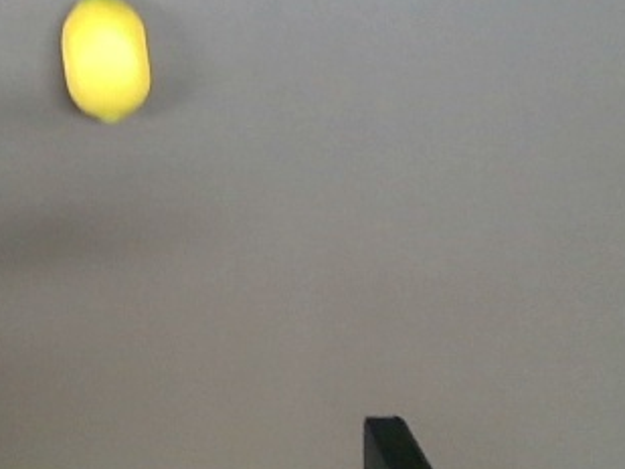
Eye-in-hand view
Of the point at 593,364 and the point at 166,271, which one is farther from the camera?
Comparing how far the point at 166,271 and the point at 593,364 are from the camera, the farther is the point at 593,364.

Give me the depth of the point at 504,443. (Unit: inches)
The point at 504,443 has a depth from the camera of 28.5 inches.

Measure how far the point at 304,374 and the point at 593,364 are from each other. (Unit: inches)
distance from the point at 304,374 to the point at 593,364 is roughly 9.6 inches

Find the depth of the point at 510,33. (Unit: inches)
Seen from the camera, the point at 510,33 lies at a depth of 23.8 inches.

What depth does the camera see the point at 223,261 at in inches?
The distance between the lens and the point at 223,261 is 24.4 inches.

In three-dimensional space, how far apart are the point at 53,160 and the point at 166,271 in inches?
The distance of the point at 53,160 from the point at 166,271 is about 4.9 inches.

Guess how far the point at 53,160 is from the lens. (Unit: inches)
The point at 53,160 sits 22.4 inches from the camera.

